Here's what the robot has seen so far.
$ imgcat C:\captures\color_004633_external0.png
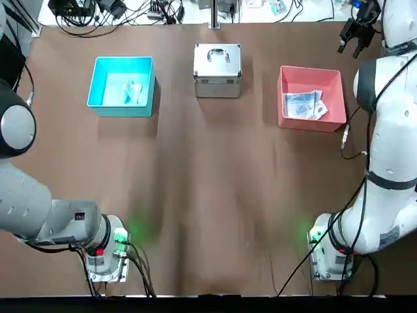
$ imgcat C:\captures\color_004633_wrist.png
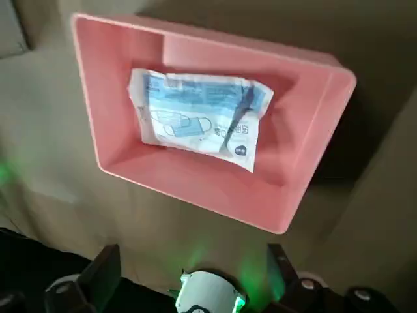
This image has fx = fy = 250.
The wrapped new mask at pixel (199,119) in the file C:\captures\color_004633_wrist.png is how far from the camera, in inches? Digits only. 15.8
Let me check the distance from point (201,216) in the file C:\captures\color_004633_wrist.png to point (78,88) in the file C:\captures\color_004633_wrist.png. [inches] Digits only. 14.5
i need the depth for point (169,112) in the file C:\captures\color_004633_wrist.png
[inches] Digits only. 16.3
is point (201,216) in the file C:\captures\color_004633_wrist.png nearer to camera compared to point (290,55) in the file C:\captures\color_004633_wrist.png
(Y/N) N
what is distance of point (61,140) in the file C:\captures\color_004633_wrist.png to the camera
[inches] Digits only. 23.5
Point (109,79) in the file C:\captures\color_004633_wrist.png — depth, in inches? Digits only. 15.1
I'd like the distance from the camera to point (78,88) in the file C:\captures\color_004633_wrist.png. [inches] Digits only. 19.4
